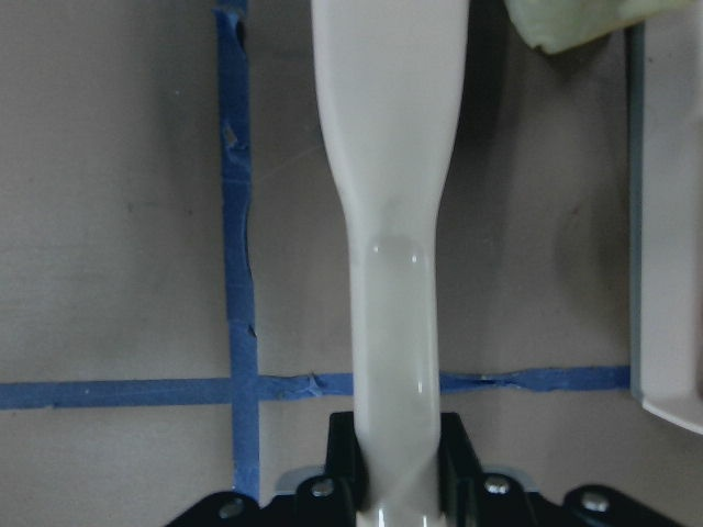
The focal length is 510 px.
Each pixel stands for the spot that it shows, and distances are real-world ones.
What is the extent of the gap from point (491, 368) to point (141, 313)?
0.135 metres

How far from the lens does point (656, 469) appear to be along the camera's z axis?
0.219 m

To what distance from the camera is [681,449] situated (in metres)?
0.218

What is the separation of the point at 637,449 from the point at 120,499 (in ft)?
0.697

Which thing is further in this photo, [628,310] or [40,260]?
[628,310]

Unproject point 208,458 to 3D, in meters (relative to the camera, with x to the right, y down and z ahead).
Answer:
(-0.060, 0.076, 0.201)

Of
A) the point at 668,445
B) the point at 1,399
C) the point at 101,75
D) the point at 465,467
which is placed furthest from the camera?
the point at 668,445

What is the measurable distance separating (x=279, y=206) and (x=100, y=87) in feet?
0.230

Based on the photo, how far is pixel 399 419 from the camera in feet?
0.444

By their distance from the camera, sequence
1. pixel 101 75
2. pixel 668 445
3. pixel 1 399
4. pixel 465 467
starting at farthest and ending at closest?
1. pixel 668 445
2. pixel 1 399
3. pixel 101 75
4. pixel 465 467

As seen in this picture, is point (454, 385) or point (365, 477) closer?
point (365, 477)

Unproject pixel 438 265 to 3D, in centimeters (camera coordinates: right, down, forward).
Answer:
(2.9, 0.1, 19.2)

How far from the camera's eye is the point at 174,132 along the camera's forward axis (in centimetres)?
17.5

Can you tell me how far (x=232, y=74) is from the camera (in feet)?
0.567

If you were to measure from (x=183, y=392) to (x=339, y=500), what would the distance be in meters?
0.107

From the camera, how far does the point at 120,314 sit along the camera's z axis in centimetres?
18.6

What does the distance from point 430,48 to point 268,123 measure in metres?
0.065

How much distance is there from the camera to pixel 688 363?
20.5cm

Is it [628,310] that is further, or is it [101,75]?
[628,310]

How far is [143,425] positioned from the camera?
0.196 metres

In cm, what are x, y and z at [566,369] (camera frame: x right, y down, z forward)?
(8.2, 4.3, 20.5)

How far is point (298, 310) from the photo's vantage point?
0.192 m

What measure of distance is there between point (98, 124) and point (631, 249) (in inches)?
7.79
